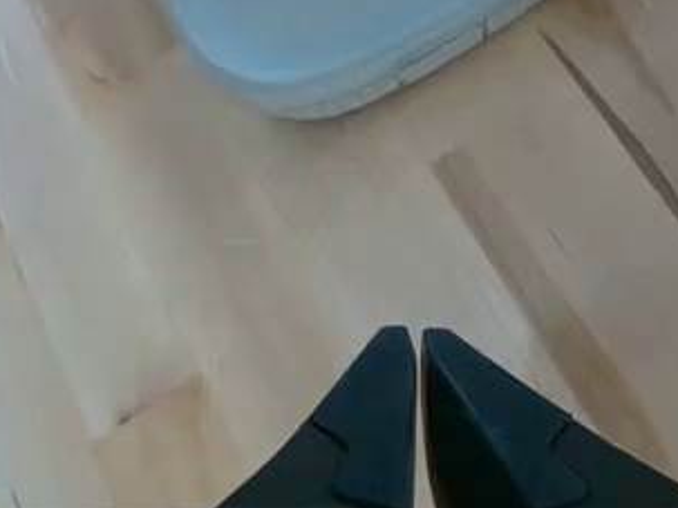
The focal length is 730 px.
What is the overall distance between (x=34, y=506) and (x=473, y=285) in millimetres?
145

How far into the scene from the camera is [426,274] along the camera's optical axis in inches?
7.32

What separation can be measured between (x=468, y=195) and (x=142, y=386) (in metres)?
0.106

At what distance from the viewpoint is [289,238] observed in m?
0.200

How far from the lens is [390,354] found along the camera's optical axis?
0.094m

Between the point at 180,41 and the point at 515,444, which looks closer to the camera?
the point at 515,444

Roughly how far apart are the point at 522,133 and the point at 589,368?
0.197 ft

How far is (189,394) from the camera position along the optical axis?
0.669 ft

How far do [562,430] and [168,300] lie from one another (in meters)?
0.154

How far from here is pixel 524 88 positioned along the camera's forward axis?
0.184 meters

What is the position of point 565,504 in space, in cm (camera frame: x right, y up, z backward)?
(1.9, -2.1, -6.0)

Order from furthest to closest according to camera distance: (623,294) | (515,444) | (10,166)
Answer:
(10,166) → (623,294) → (515,444)

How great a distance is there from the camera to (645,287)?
6.63 inches

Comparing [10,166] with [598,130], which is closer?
[598,130]

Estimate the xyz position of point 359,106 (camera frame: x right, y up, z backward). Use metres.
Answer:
(0.006, 0.040, -0.197)

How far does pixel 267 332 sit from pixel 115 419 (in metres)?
0.053

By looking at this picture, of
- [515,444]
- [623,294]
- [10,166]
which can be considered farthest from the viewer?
[10,166]

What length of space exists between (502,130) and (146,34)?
0.381 feet

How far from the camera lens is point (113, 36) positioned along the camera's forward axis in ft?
0.763

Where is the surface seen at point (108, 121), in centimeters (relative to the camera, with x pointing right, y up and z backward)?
(-7.1, 4.1, -22.8)

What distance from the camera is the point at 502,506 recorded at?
70 mm

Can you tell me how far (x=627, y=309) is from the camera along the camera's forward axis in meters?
0.169

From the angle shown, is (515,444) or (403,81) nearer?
(515,444)
